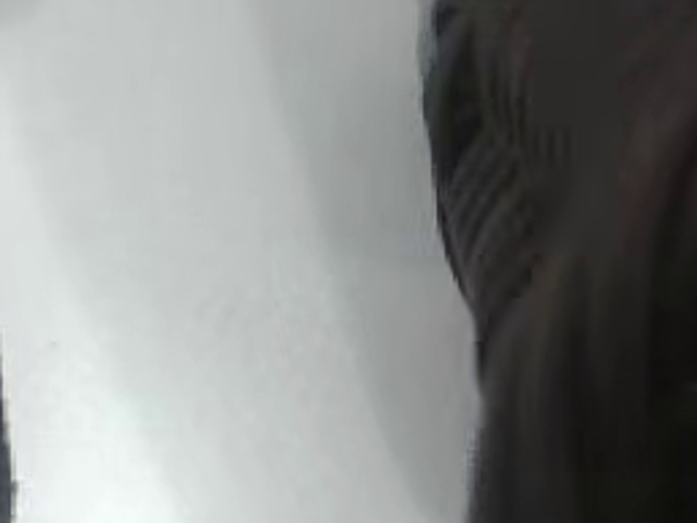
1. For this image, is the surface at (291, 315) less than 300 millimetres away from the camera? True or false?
True.
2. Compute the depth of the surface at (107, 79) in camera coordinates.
177 millimetres.
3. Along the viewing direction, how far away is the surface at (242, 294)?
194 millimetres.
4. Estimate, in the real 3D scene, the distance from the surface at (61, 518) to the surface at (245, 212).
49 millimetres.
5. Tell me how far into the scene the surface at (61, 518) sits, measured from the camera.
200 millimetres.
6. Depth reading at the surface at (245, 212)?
189 millimetres.
